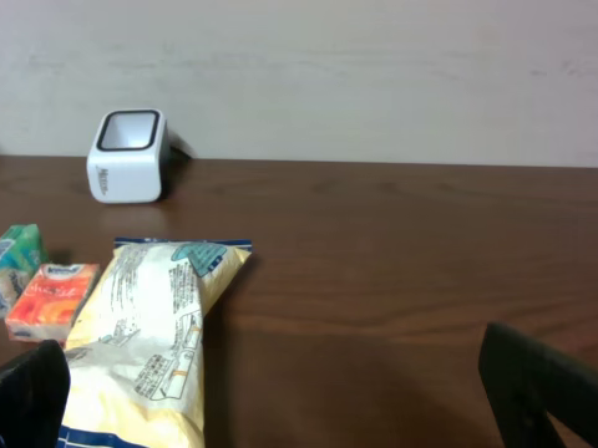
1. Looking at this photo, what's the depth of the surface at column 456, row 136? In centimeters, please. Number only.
59
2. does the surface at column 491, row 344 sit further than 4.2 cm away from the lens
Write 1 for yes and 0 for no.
1
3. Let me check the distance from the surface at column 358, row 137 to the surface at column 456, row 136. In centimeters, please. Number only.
14
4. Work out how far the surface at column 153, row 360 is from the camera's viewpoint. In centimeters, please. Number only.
23
